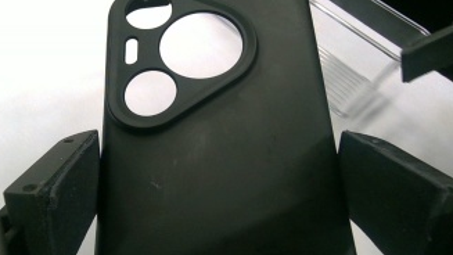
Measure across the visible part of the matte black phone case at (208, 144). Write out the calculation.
Physical size: about 7.1 cm
Edges: (103, 144), (334, 144)
Apparent size = 334 - 103 = 231 px
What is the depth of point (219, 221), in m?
0.085
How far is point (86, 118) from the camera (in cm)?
21.8
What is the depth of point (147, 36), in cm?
10.2
